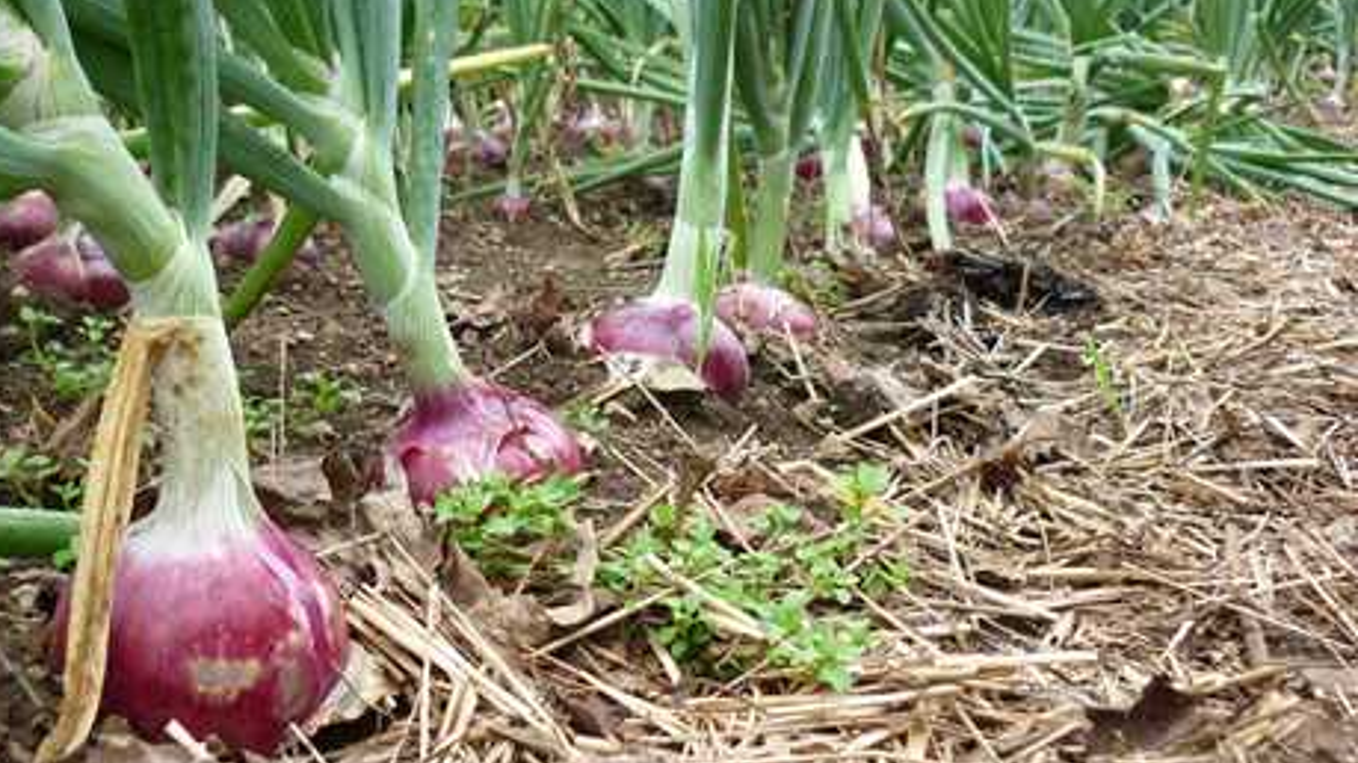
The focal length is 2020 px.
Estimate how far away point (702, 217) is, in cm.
88.2
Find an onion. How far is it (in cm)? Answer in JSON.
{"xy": [217, 581], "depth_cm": 55.7}
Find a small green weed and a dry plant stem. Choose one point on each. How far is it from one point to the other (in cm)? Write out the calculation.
Small green weed: pixel (761, 584), depth ≈ 68.4 cm
Dry plant stem: pixel (105, 533), depth ≈ 53.5 cm
Gap across the image ≈ 19.4 cm
Depth gap = 68.4 - 53.5 = 14.9 cm
Distance = sqrt(gap across the image^2 + depth gap^2) = sqrt(19.4^2 + 14.9^2) = 24.5 cm
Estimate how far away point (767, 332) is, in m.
0.948
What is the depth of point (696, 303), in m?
0.880
